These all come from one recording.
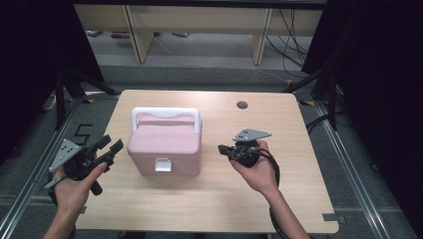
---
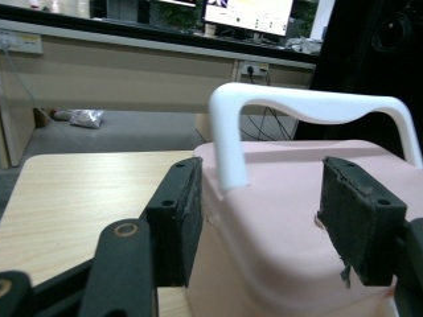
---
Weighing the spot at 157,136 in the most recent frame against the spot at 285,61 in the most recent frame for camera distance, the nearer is the spot at 285,61 in the most recent frame.
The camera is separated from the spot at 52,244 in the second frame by 32 centimeters.
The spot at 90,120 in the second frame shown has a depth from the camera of 217 centimeters.
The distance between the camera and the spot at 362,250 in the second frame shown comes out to 7 centimeters.
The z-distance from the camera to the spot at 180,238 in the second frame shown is 7 centimeters.
